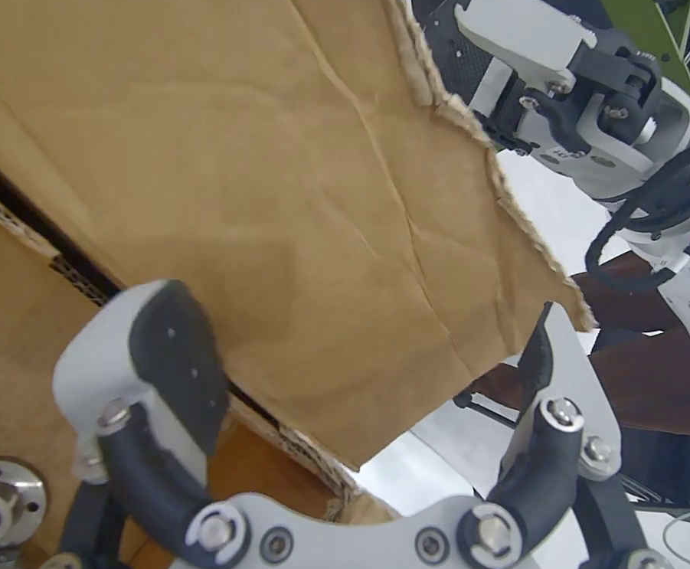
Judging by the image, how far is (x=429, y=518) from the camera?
5.9 cm

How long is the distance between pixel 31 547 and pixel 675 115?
0.420 m

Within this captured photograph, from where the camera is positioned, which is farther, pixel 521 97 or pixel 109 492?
pixel 521 97

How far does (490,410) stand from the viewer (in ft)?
3.879

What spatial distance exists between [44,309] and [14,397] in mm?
56

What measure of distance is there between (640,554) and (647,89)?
16.9 cm

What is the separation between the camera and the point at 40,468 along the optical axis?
0.221 m

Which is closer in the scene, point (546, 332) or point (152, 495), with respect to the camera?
point (152, 495)

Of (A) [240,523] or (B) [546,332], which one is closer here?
(A) [240,523]

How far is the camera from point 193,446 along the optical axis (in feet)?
0.276

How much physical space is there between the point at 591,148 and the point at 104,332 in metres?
0.202

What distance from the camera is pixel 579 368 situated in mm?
93

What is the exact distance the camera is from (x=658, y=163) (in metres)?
0.156

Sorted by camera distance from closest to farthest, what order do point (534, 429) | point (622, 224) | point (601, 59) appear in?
point (534, 429) → point (601, 59) → point (622, 224)

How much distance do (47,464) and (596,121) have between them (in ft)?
1.172

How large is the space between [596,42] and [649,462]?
3.754 ft

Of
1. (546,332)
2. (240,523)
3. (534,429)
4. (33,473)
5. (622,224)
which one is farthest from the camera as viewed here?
(33,473)

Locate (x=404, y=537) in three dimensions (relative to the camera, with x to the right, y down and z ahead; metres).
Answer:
(0.010, 0.041, 0.057)

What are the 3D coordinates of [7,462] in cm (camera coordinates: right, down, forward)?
(-20.1, 10.6, 20.9)

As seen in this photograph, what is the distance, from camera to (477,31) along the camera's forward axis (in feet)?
0.466

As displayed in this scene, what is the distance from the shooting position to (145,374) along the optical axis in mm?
82

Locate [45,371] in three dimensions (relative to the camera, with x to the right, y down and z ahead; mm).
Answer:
(-189, 55, 228)

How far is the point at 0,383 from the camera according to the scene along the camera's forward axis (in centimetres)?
21.6
